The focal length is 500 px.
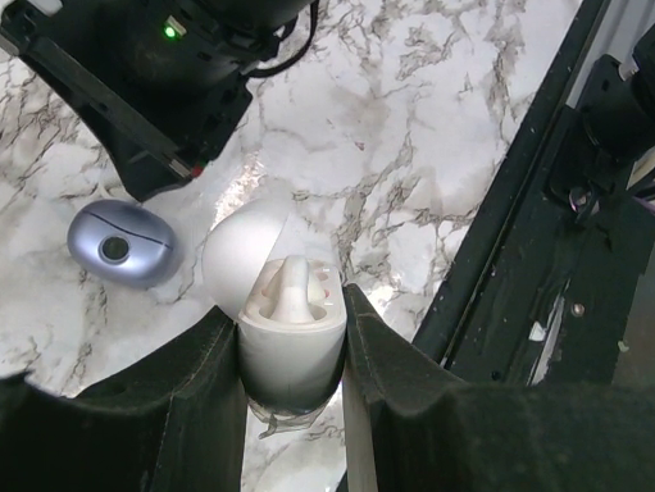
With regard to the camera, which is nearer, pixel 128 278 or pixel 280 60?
pixel 128 278

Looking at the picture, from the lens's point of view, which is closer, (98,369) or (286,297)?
(286,297)

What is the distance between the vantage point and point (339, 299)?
0.119m

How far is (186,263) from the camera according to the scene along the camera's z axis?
0.326 metres

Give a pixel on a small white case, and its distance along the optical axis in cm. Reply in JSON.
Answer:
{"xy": [289, 349], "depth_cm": 10.3}

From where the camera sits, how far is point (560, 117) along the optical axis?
47.0cm

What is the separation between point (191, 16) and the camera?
0.546 feet

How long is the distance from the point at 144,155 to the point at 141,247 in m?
0.062

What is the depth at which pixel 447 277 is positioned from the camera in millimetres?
381

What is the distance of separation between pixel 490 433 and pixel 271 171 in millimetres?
344

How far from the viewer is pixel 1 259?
11.54 inches

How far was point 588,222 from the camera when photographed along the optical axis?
0.435m

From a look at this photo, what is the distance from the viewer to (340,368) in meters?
0.113

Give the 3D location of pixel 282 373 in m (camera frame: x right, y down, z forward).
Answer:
(-0.009, 0.027, 0.106)

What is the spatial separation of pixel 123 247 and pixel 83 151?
86 millimetres

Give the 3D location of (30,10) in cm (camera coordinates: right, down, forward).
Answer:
(-11.2, -8.8, 18.2)

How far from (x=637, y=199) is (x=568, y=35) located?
0.618ft

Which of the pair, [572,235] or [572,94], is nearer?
[572,235]
